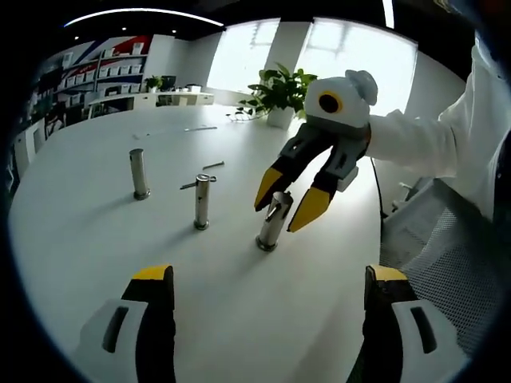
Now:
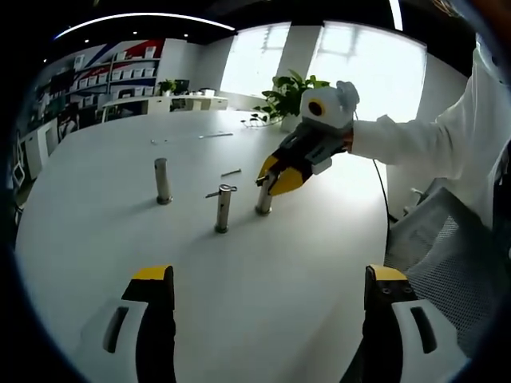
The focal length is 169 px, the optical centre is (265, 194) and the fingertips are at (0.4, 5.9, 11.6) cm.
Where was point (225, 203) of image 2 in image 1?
[203, 195]
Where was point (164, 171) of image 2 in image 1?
[140, 163]
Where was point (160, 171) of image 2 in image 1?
[135, 162]
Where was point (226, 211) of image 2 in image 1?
[205, 205]
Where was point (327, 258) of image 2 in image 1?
[318, 255]
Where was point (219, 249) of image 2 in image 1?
[199, 246]
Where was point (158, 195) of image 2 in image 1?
[135, 189]
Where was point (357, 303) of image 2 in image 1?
[357, 304]
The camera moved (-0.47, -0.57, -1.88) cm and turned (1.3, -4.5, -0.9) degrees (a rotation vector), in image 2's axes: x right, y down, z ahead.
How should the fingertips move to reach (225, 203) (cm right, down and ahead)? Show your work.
Same point in image 1: (203, 195)
Lens distortion: small
With the camera's turn undone = (203, 195) rotated by (-1.3, 4.5, 0.9) degrees = (218, 198)
Disparity in x = 218 - 225 = -7 px, too small to triangulate
Depth ≈ 18.0 cm
Right of the camera ≈ -4.4 cm
Down from the camera ≈ 0.9 cm
Offset = (right, down, depth) - fingertips = (-4.4, 0.9, 18.0) - (0.4, 5.9, 11.6) = (-4.8, -5.0, 6.4) cm
Between the fingers? no
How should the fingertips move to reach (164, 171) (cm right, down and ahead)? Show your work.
Same point in image 1: (140, 163)
Lens distortion: too large to triangulate
Depth ≈ 19.4 cm
Right of the camera ≈ -13.4 cm
Down from the camera ≈ -3.0 cm
Offset = (right, down, depth) - fingertips = (-13.4, -3.0, 19.4) - (0.4, 5.9, 11.6) = (-13.8, -8.9, 7.8) cm
Between the fingers? no
